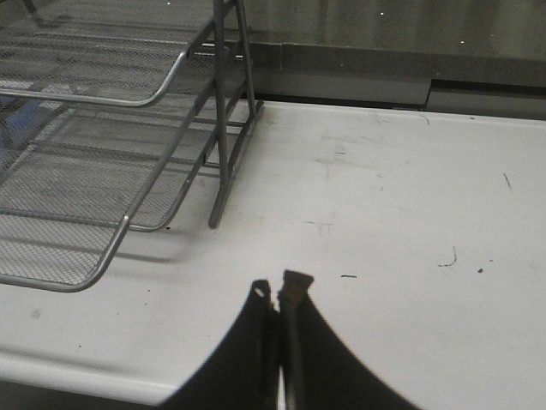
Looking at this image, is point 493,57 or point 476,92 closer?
point 493,57

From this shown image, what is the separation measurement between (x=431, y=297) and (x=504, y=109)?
0.383 metres

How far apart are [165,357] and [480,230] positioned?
1.134 ft

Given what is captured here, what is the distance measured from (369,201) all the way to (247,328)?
1.408 ft

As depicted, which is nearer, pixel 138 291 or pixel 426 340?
pixel 426 340

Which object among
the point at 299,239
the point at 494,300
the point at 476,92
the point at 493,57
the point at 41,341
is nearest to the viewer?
the point at 41,341

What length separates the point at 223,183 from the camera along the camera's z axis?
487 millimetres

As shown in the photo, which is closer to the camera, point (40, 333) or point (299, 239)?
point (40, 333)

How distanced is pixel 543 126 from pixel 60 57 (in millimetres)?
640

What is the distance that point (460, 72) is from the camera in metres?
0.593

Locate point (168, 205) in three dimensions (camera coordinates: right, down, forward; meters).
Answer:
(-0.107, 0.000, 0.432)

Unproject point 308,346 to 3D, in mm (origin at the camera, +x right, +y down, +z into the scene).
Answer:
(7, 26, 79)

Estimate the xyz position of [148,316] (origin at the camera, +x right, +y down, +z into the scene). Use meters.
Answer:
(-0.111, 0.099, 0.379)

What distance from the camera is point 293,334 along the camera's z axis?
0.084m

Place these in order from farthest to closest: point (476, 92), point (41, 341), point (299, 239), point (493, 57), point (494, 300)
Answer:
1. point (476, 92)
2. point (493, 57)
3. point (299, 239)
4. point (494, 300)
5. point (41, 341)

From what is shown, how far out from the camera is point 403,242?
1.469ft

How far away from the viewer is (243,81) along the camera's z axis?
0.558m

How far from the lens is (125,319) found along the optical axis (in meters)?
0.376

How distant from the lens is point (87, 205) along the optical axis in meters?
0.477

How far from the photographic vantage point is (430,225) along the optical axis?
0.468 metres

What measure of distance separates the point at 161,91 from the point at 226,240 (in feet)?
0.562

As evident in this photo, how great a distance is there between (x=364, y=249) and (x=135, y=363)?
24.1 cm

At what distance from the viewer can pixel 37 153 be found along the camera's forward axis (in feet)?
1.814
